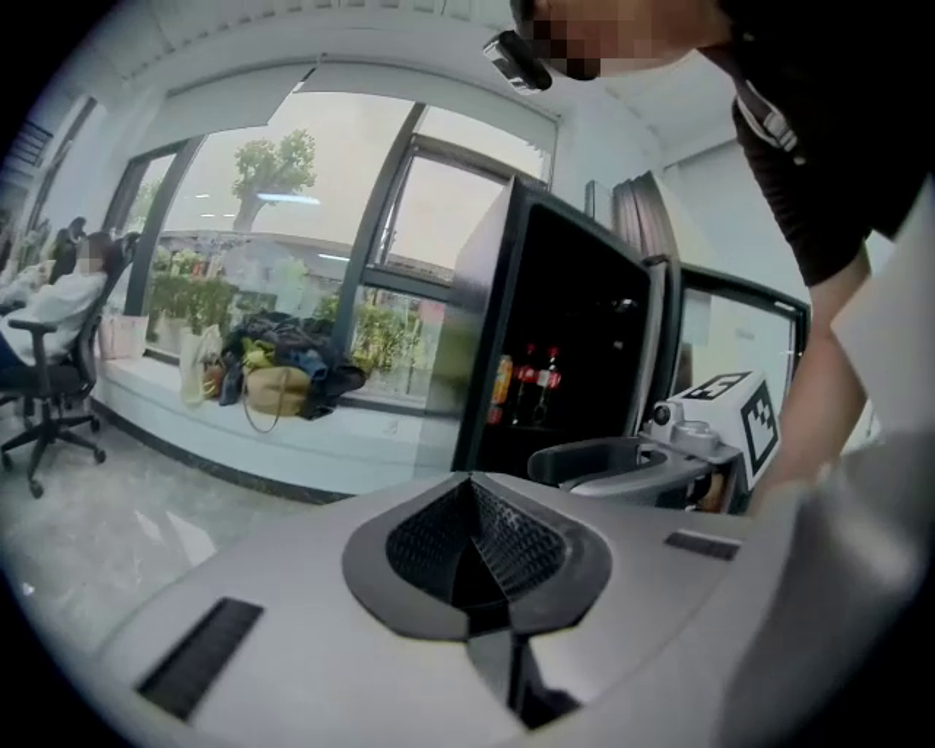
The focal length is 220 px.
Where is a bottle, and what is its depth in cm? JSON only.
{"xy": [523, 373], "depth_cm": 53.2}
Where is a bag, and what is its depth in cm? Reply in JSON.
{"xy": [278, 390], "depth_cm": 67.7}
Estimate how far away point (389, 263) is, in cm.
100.3
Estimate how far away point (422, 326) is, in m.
1.121
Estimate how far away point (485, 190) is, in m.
1.107
